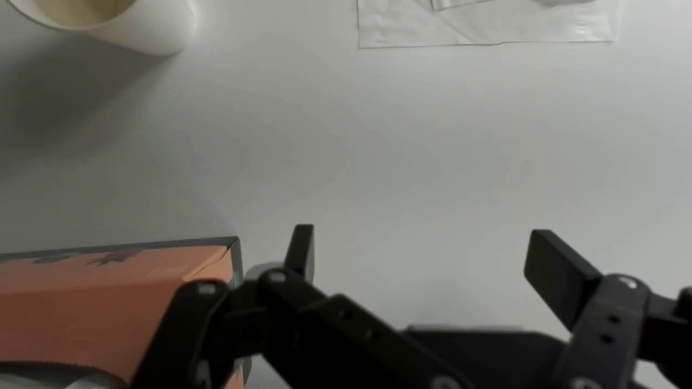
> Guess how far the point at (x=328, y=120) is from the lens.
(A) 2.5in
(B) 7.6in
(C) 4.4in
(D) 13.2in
D
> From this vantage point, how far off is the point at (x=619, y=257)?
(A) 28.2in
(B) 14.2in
B
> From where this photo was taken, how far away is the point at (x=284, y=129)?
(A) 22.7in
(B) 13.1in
B
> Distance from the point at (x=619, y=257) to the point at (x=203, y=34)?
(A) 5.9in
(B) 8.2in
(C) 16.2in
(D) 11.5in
C
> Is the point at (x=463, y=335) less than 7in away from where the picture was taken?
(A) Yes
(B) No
A
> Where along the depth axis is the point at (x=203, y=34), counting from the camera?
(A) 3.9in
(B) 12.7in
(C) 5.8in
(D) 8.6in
B
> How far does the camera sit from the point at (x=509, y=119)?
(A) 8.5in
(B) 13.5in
B
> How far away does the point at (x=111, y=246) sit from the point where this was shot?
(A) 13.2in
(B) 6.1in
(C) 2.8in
A
